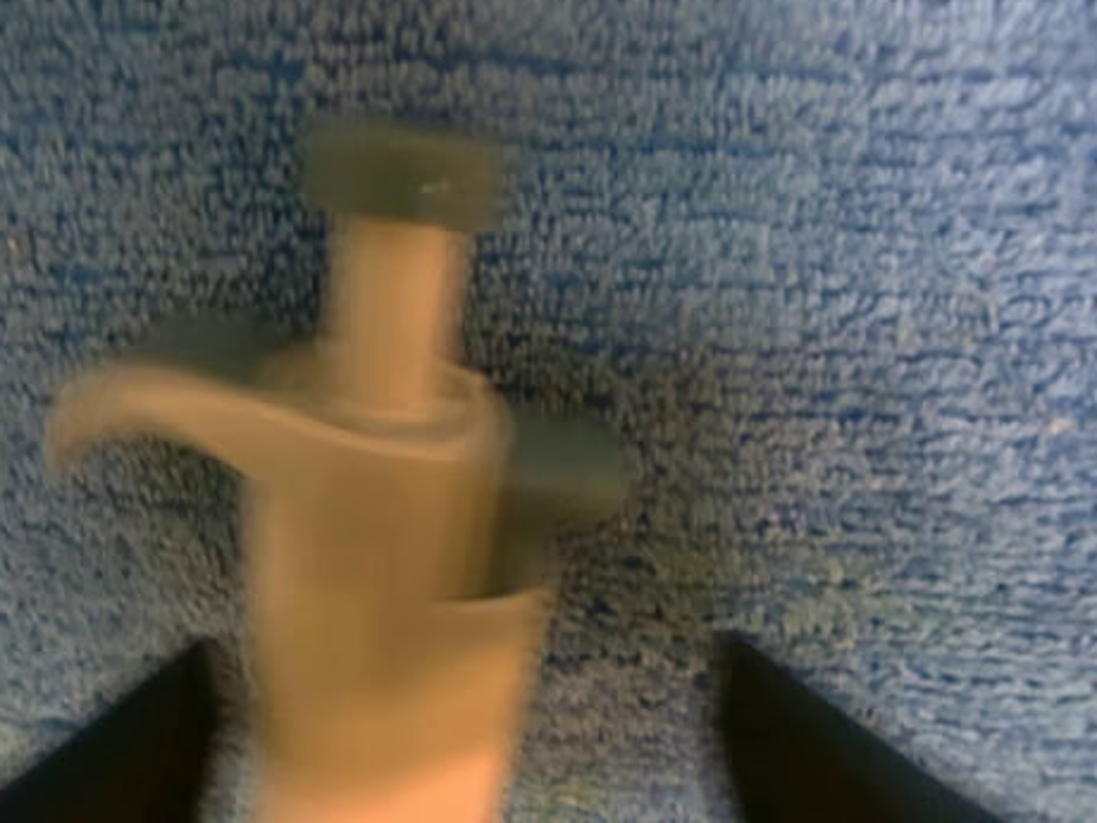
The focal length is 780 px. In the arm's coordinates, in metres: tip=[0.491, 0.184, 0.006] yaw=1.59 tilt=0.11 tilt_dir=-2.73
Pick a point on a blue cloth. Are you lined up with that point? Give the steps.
Blue cloth: pixel (943, 323)
Where the gripper would land: (456, 639)
Offset right in the image ≈ 0.052 m
Offset up in the image ≈ 0.045 m
Image right, in the arm's axes = (cos(yaw), sin(yaw)) = (cos(1.59), sin(1.59)) = (-0.019, 1.000)
Image up, in the arm's axes = (-sin(yaw), cos(yaw)) = (-1.000, -0.019)
Move = offset right × image right + offset up × image up = 0.052 × (-0.019, 1.000) + 0.045 × (-1.000, -0.019) = (-0.046, 0.051) m
New position = tip + move = (0.491, 0.184) + (-0.046, 0.051) = (0.445, 0.235) m
Distance to move = √((-0.046)² + 0.051²) = 0.069 m
Lined up (within 0.02 m)? 0.069 ≥ 0.02, so no
